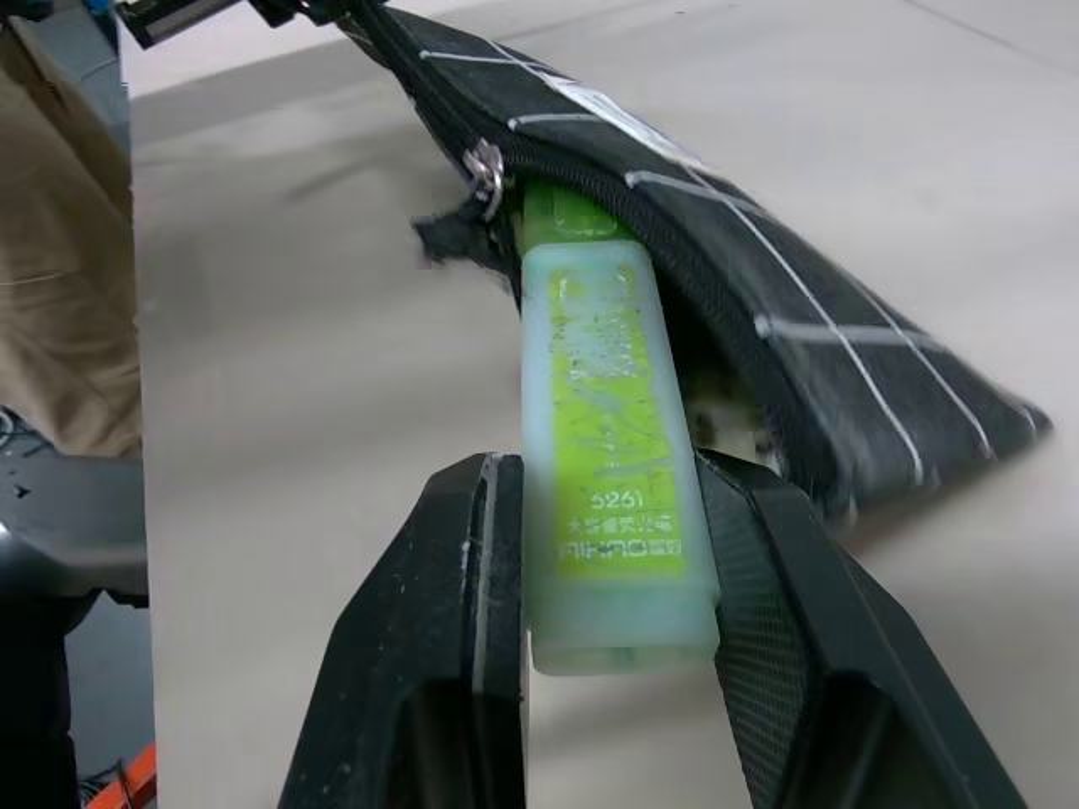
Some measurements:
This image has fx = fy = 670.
Prompt: is the highlighter at (606, 442) over 10 mm wide
(yes/no)
Response: yes

